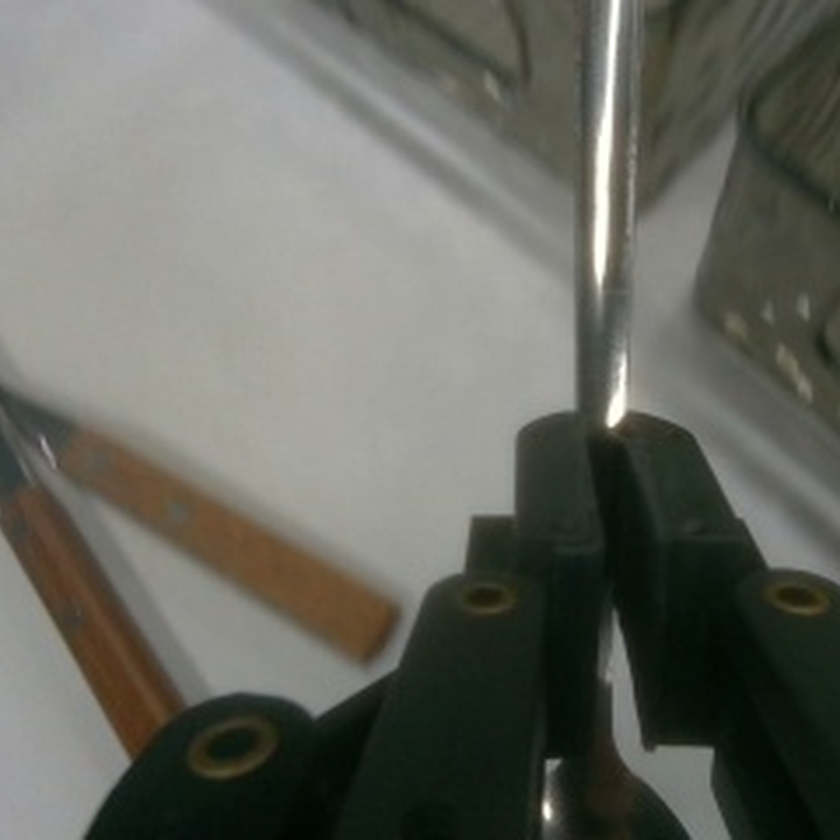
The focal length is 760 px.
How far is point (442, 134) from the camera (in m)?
0.228
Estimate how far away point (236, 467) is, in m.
0.205
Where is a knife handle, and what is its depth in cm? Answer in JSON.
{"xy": [120, 670], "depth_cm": 18.2}
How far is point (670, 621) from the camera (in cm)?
7.1
